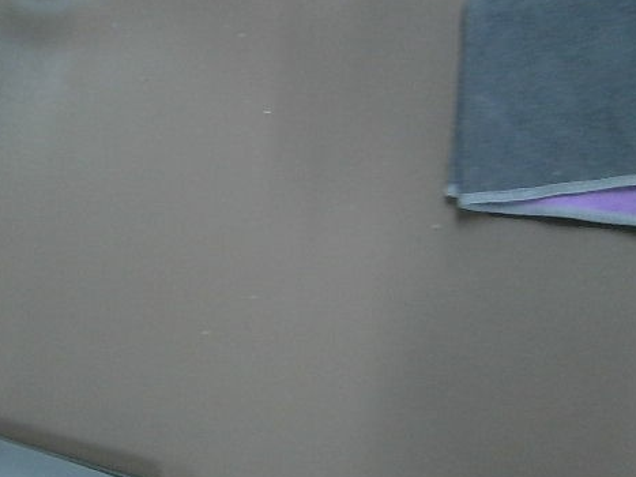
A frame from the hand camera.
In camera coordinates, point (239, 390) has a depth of 14.5 inches.
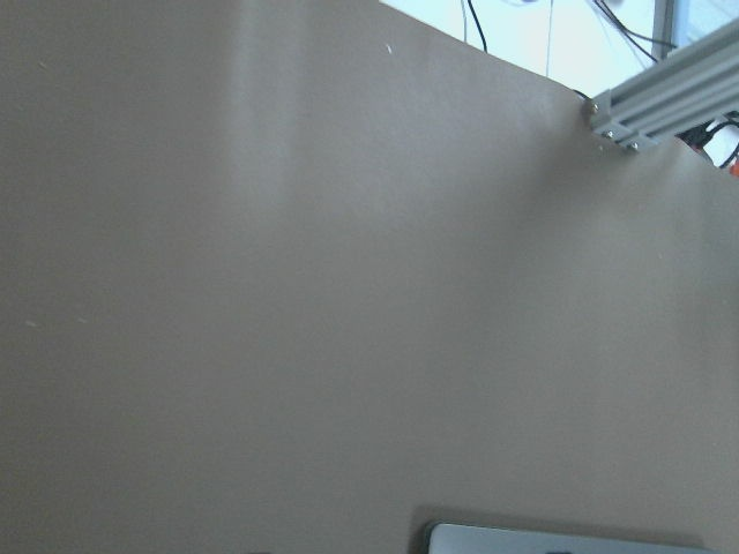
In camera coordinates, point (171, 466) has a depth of 11.5 inches.
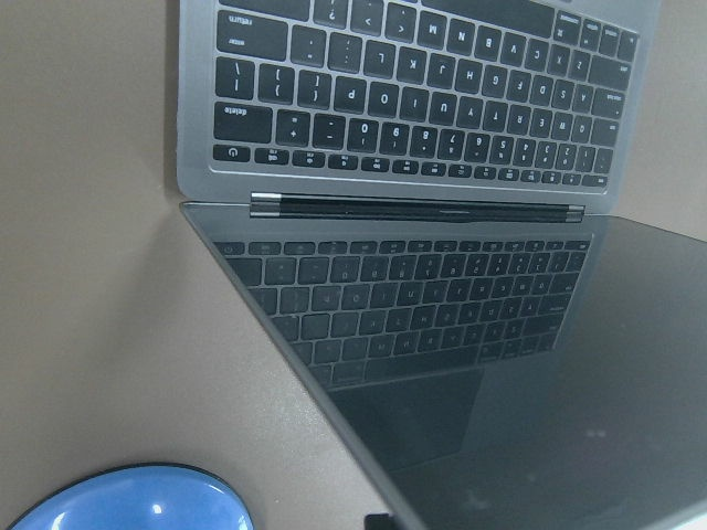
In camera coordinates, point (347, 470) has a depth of 12.9 inches.
